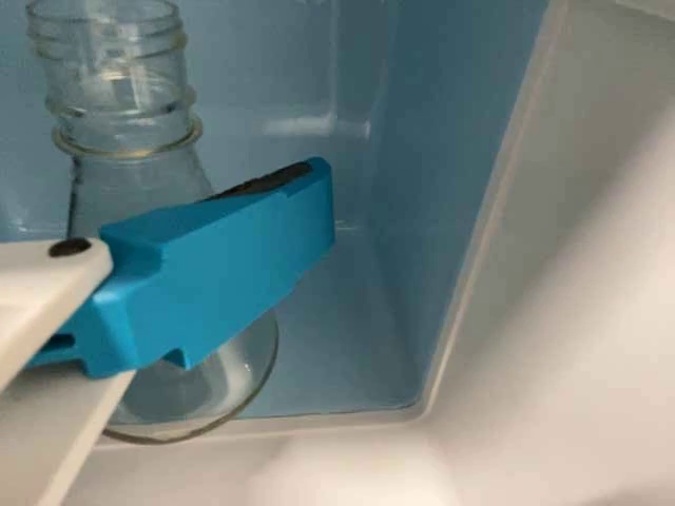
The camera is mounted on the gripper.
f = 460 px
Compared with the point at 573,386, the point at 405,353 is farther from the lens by 3.7 inches.
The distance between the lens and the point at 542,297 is 4.5 inches.
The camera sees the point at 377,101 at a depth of 8.8 inches.
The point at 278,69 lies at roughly 8.5 inches from the camera.
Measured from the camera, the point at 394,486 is 6.6 inches away.
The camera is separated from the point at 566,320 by 4.2 inches.
